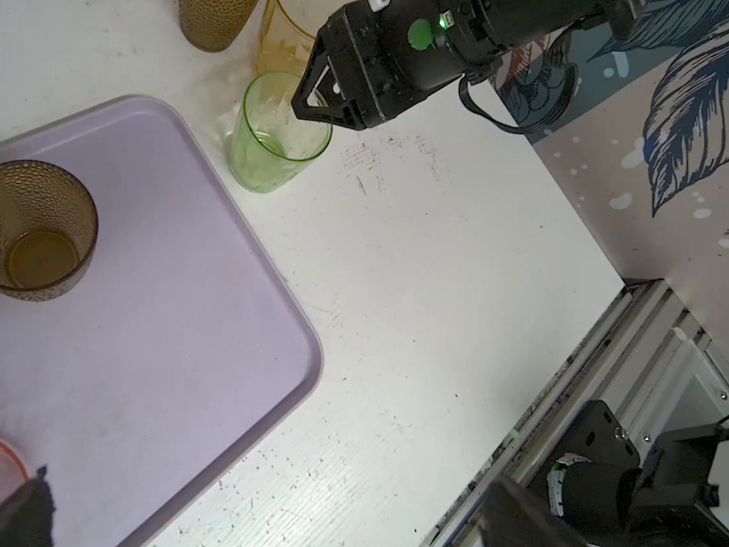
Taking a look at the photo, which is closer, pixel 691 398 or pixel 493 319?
pixel 493 319

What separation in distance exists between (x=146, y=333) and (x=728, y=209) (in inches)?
23.84

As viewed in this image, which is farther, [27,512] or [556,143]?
[556,143]

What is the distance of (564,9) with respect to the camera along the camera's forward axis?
213mm

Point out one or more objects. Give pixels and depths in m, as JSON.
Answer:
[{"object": "scuffed white tabletop", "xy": [423, 340], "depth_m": 0.436}]

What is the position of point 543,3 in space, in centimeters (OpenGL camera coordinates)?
(7.7, 11.3, -21.3)

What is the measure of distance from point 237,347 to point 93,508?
13.7cm

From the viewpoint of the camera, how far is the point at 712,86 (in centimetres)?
51.4

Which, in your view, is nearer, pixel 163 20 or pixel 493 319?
pixel 163 20

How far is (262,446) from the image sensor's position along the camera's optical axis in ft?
1.091

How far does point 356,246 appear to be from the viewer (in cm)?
42.2

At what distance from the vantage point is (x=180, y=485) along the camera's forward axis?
0.293m

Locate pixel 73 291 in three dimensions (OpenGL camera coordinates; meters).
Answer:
(-0.208, -0.013, -0.280)

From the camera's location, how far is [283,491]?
33.4 cm

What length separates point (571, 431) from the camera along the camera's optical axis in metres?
0.493

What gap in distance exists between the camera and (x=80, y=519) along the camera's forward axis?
0.839 feet

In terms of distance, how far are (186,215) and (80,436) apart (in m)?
0.169

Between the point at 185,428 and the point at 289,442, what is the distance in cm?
8.3
